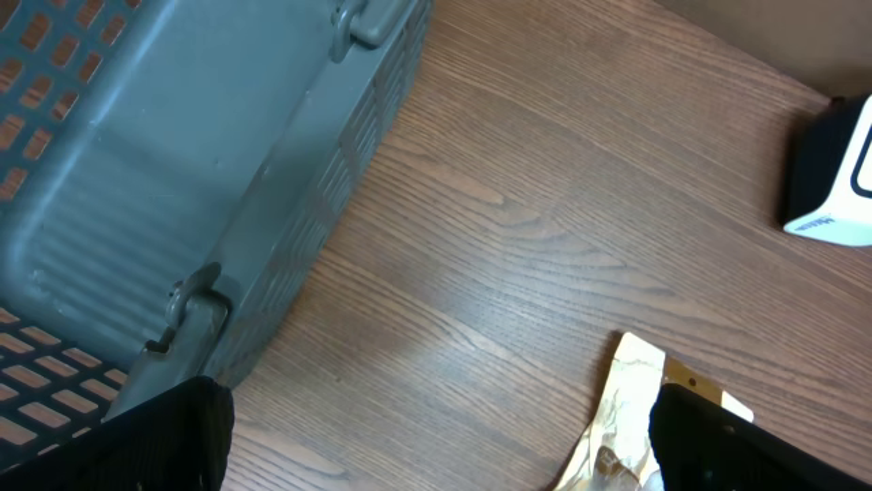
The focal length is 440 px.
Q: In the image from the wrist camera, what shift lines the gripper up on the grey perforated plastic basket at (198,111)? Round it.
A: Left: 9 inches / up: 0 inches
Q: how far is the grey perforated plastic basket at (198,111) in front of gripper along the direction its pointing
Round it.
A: 13 inches
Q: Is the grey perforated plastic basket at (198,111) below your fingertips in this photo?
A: No
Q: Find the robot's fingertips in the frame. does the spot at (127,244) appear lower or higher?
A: Higher
